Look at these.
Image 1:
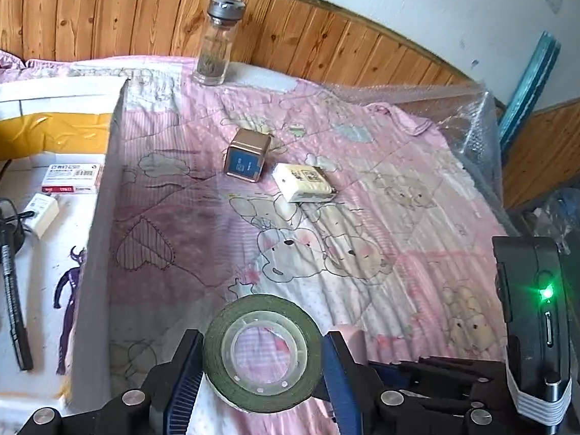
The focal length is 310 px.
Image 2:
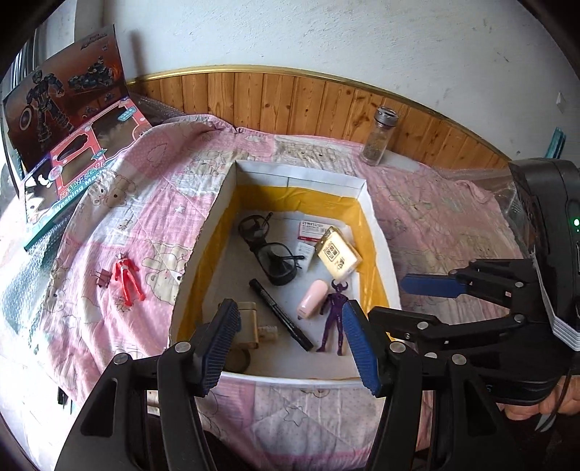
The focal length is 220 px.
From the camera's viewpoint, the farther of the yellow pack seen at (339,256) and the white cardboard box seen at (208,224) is the yellow pack.
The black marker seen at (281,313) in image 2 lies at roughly 30.9 centimetres from the camera.
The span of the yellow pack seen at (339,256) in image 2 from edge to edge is 7.7 centimetres.
